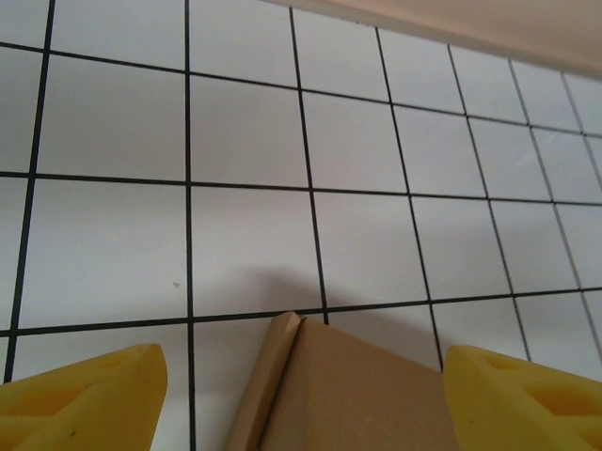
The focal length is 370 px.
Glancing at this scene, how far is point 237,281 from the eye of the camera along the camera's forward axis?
0.269 meters

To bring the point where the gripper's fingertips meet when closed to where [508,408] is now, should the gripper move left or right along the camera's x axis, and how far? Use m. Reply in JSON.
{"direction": "right", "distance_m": 0.037}

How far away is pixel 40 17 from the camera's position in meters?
0.278

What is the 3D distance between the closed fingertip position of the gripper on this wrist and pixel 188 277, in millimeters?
182

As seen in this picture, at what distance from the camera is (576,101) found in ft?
1.646

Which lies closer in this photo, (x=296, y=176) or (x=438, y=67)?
(x=296, y=176)

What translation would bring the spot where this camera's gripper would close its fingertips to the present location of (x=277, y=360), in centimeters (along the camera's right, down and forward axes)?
(-1.4, 4.7, 13.4)

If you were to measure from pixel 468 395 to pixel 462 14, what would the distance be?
1.621 feet

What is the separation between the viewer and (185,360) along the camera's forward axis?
242 mm

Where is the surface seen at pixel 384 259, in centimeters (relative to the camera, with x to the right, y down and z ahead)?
(7.3, 2.7, 31.8)

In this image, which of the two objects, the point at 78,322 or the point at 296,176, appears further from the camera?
the point at 296,176

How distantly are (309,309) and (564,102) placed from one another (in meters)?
0.465

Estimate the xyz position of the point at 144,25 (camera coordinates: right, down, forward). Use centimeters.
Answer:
(-12.9, -16.8, 30.6)

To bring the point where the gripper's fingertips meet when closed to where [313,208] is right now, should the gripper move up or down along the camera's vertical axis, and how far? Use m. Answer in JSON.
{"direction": "up", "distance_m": 0.050}

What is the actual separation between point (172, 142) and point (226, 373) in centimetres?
17.4

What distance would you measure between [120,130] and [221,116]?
77 millimetres

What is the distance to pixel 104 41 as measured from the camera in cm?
29.0

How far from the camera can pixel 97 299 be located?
235mm

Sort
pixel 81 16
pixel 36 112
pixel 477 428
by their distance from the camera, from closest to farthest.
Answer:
pixel 477 428
pixel 36 112
pixel 81 16

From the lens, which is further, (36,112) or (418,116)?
(418,116)

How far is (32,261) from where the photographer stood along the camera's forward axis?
22.9 centimetres

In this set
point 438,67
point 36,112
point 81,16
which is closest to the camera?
point 36,112

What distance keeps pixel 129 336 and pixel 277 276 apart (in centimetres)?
10.8

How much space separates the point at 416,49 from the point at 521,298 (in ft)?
0.950

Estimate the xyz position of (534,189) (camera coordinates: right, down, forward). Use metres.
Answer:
(0.265, -0.043, 0.416)

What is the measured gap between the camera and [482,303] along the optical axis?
0.340m

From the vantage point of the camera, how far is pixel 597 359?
36.9 cm
